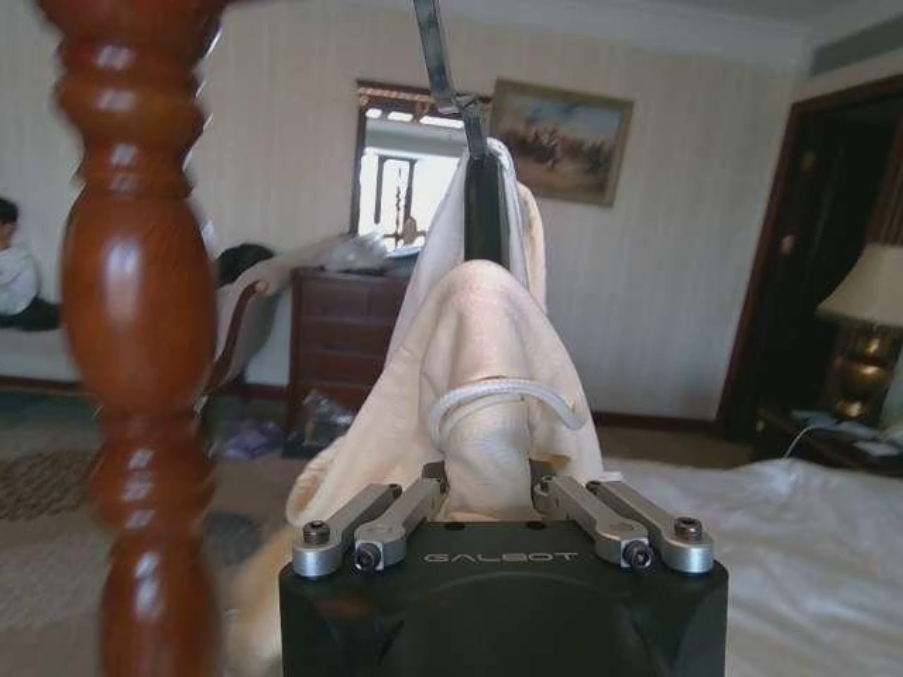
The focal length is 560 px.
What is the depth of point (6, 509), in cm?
205.2
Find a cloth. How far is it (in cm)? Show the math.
Position in the image: (17, 264)
Edge pixels: (19, 246), (19, 312)
Apparent span = 312 − 246 = 66 px
True span ≈ 38.0 cm
Depth = focal length × true span ÷ apparent span = 560 × 38.0 ÷ 66 = 322.4 cm
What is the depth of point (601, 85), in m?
3.191
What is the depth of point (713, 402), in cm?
370.5
